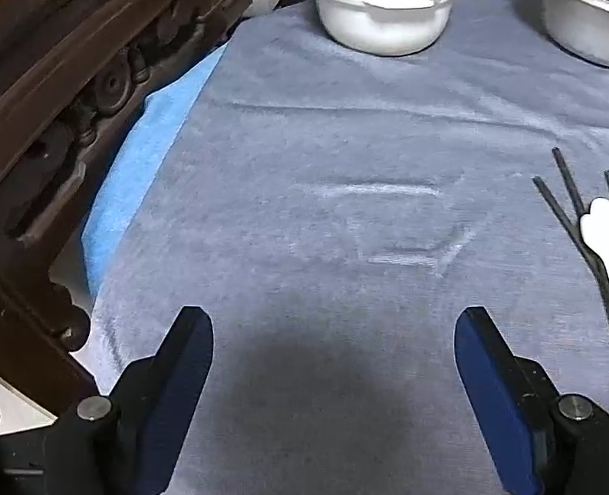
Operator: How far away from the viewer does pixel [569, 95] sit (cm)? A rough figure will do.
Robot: 44 centimetres
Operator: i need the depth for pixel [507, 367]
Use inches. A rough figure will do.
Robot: 3 inches
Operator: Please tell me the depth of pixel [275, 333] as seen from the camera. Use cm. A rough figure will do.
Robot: 31 centimetres
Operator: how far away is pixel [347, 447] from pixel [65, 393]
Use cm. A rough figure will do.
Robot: 30 centimetres
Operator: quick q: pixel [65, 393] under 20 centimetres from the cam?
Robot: nope
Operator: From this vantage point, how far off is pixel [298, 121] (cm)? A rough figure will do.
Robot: 43 centimetres
